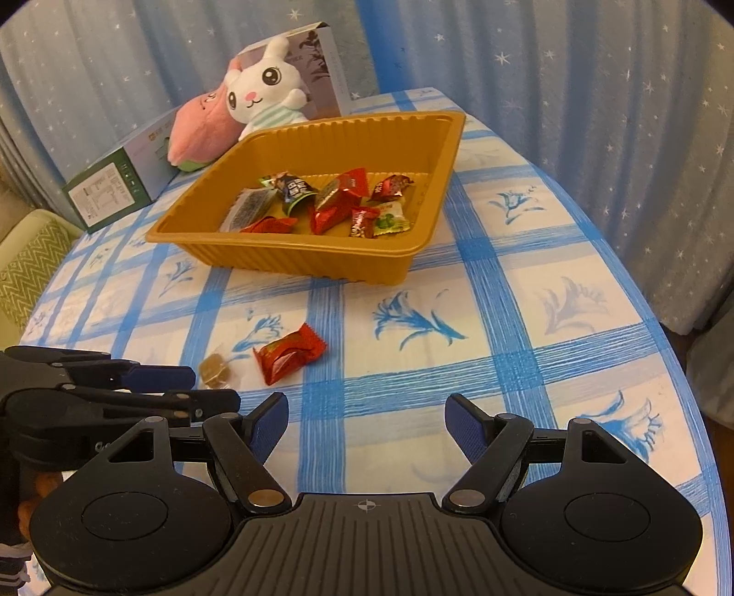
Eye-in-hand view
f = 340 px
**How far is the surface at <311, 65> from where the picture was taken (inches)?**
16.4

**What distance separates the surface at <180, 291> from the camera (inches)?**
12.5

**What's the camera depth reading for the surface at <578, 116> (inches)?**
21.0

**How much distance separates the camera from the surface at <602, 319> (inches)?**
7.6

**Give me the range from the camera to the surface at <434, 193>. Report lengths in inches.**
8.3

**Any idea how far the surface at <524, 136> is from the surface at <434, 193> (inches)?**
23.6

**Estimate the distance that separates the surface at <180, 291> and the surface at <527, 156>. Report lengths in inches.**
28.7

